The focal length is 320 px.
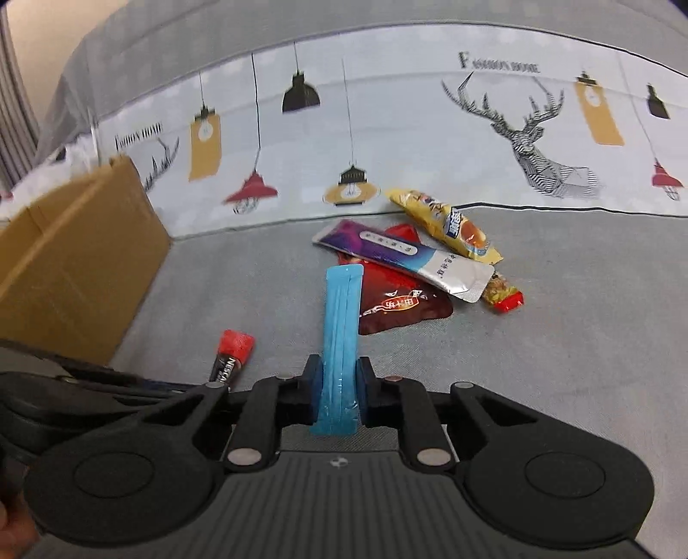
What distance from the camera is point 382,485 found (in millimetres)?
50

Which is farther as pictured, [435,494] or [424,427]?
[424,427]

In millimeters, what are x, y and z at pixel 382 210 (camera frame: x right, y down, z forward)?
(44, -83, 329)

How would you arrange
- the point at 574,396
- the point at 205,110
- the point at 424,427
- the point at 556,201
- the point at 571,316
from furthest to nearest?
1. the point at 205,110
2. the point at 556,201
3. the point at 571,316
4. the point at 574,396
5. the point at 424,427

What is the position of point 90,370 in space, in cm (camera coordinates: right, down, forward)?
(-13.5, 4.3, 13.0)

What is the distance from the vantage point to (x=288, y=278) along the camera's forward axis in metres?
0.286

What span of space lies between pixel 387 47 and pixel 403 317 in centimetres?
38.9

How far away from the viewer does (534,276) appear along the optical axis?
0.775 feet

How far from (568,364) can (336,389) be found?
0.163 meters

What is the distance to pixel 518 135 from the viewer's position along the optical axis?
1.142 feet

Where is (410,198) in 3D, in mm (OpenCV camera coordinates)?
(64, -85, 286)

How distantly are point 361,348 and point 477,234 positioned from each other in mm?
140

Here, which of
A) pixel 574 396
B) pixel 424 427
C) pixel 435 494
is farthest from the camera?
pixel 574 396

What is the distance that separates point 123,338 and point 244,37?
0.470m

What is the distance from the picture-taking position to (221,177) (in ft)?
1.435

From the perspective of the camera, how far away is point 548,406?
161 mm

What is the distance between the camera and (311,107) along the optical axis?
1.323 ft

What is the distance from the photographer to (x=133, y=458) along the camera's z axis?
0.048m

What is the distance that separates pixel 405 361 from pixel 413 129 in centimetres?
31.2

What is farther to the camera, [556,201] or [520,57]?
[520,57]

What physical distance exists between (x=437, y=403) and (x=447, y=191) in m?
0.299

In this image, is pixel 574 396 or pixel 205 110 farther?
pixel 205 110

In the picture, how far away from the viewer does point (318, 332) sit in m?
0.239
